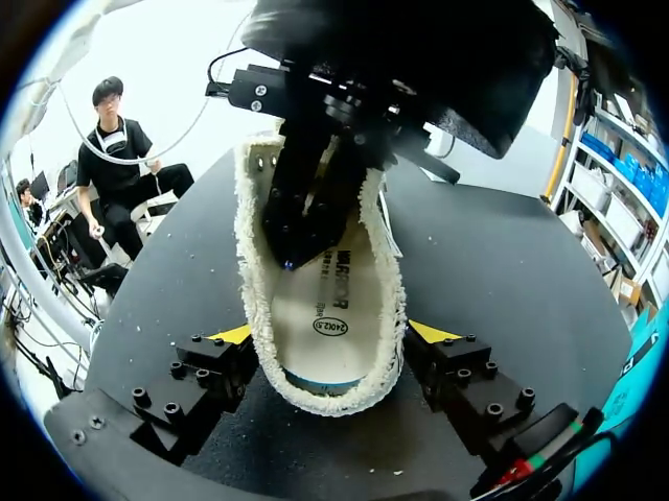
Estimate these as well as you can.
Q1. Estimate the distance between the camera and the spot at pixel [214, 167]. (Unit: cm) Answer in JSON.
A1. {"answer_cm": 35.5}

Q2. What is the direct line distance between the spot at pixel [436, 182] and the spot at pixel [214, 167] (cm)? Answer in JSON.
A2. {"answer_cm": 39.2}

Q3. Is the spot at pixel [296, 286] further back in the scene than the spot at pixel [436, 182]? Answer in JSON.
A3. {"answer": false}

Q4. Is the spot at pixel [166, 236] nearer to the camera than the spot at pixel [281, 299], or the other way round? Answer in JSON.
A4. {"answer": "spot at pixel [281, 299]"}

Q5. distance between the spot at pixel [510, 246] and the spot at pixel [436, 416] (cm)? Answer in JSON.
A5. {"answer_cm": 20.6}

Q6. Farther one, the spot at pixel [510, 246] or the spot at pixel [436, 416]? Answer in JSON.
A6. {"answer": "spot at pixel [510, 246]"}

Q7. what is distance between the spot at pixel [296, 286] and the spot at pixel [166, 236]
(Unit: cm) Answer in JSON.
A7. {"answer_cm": 19.4}

